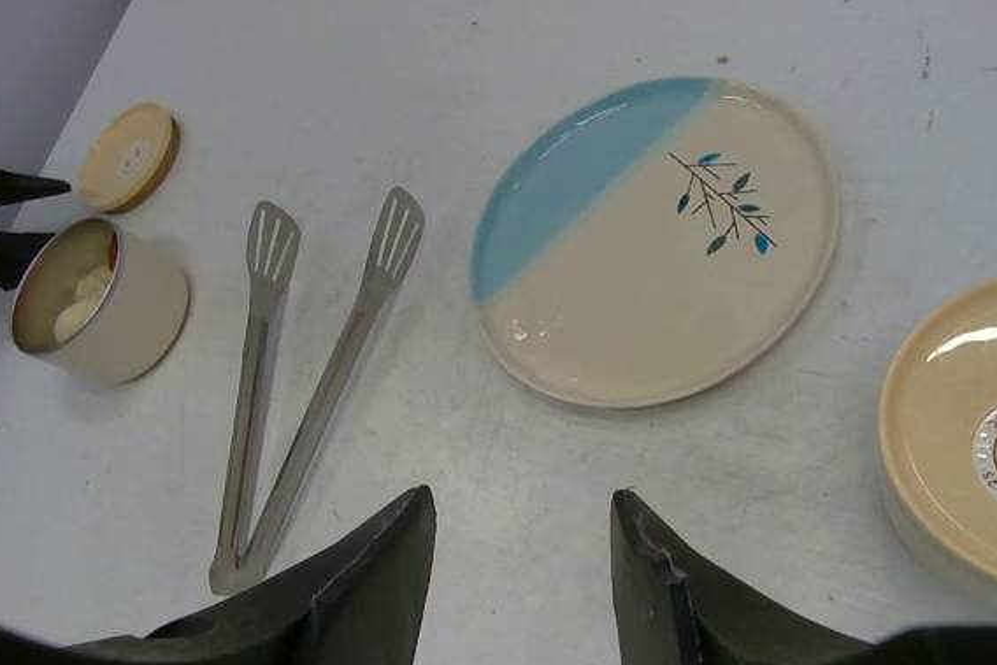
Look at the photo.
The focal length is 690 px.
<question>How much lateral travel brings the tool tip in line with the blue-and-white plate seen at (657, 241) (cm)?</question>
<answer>For the blue-and-white plate seen at (657, 241): 6.4 centimeters right.</answer>
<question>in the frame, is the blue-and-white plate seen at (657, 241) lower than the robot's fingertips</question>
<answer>No.</answer>
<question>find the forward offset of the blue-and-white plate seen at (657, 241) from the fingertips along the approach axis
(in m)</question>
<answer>0.238 meters along the approach axis.</answer>
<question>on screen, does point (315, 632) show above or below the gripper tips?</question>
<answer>Point (315, 632) appears below the gripper tips in the photo.</answer>
